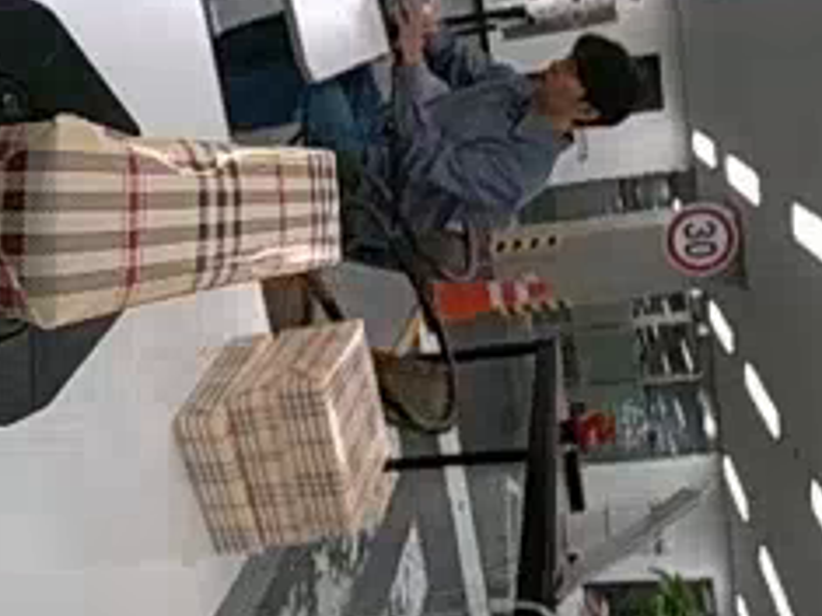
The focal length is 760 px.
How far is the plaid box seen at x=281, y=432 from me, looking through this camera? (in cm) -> around 44.8cm
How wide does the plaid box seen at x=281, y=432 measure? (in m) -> around 0.130m
